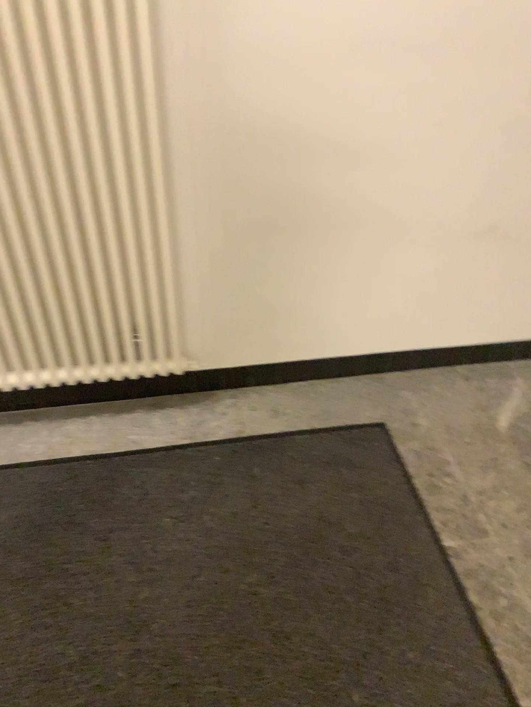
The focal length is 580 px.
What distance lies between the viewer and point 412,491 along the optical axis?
168cm

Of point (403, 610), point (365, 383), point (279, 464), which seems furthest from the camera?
point (365, 383)

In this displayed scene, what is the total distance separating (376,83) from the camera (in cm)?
149

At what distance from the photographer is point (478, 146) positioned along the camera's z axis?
5.39ft

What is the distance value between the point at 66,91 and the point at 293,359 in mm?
1087

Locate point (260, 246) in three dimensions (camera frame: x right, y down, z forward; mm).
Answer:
(-13, -297, 1727)

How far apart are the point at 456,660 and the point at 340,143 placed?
1298mm

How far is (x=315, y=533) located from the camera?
1556 mm

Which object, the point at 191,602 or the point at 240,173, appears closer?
the point at 191,602

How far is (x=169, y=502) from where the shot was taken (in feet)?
5.35

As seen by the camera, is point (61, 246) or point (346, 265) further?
point (346, 265)

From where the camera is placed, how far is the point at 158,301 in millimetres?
1768

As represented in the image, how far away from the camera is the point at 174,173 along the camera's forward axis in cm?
155

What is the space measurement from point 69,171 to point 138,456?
0.85 metres

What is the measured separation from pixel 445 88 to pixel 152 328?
107 cm

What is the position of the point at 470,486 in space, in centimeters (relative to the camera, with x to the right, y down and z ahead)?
(60, 41, 169)

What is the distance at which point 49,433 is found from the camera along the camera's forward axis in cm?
184

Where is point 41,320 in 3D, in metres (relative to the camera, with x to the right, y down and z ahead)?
(-0.64, -0.07, 1.67)

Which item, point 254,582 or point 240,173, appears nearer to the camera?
point 254,582

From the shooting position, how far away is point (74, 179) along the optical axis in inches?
57.3

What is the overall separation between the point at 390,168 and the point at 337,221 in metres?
0.21

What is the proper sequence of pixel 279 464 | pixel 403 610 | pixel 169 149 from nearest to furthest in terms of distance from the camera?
1. pixel 403 610
2. pixel 169 149
3. pixel 279 464

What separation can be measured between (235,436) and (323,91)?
103 centimetres
